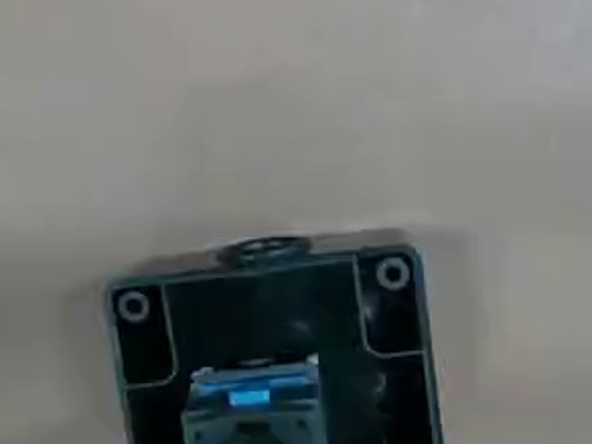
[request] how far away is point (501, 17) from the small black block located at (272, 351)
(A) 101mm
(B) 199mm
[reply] A
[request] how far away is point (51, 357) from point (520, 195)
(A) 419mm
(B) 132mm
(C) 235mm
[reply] B
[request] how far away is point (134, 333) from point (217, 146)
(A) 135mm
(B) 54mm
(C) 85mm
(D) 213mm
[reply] B
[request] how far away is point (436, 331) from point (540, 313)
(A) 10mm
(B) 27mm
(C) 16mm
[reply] B
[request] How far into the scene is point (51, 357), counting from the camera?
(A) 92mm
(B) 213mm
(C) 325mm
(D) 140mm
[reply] B
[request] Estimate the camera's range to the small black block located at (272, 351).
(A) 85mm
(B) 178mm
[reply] B
